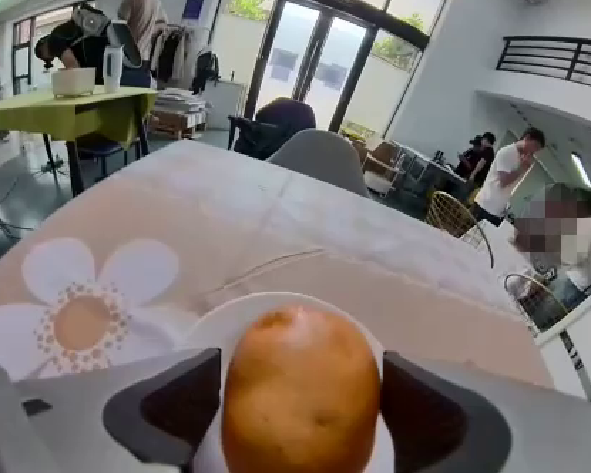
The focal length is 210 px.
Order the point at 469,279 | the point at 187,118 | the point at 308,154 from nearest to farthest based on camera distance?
the point at 469,279
the point at 308,154
the point at 187,118

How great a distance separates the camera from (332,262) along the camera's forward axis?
223 millimetres

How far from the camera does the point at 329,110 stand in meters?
3.581

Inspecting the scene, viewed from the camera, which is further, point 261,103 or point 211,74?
point 261,103

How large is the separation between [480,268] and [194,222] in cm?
51.0

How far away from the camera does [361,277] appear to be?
0.219 meters

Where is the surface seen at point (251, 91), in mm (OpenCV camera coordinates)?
(-787, -2552, 3380)

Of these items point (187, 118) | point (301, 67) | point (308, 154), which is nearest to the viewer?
point (308, 154)

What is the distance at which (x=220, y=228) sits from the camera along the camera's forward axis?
0.212 m

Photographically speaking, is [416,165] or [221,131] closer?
[416,165]

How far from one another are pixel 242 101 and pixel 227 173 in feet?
12.595

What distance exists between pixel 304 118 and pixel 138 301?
1.527m

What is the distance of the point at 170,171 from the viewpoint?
10.60 inches

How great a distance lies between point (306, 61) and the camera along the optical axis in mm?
3093

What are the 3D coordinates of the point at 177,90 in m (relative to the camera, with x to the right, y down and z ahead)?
(-1.680, -2.084, 2.529)

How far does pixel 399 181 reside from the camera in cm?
295.3

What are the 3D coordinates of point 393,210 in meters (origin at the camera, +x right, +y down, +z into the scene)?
(0.196, -0.054, 0.404)

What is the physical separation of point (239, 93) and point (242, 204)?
3.594 meters

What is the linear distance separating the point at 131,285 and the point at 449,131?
192.28 inches

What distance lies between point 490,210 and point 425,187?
1460 millimetres

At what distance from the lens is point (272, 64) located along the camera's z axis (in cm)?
313.2

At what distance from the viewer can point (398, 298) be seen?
0.211 metres

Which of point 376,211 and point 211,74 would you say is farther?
point 211,74
